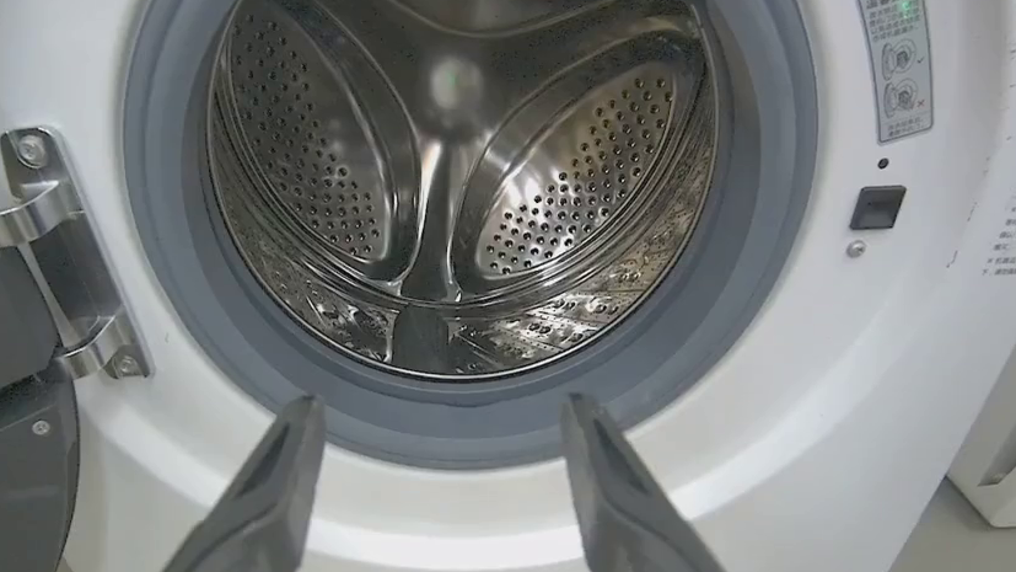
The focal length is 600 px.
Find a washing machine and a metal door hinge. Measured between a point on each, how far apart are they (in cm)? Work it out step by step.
Washing machine: pixel (112, 197), depth ≈ 30.0 cm
Metal door hinge: pixel (47, 224), depth ≈ 28.3 cm
Difference across the image ≈ 2.8 cm
Depth difference = 30.0 - 28.3 = 1.7 cm
Distance = √(difference across the image² + depth difference²) = √(2.8² + 1.7²) = 3.3 cm
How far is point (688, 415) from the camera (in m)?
0.379
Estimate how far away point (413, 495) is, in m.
0.422
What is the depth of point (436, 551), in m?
0.438
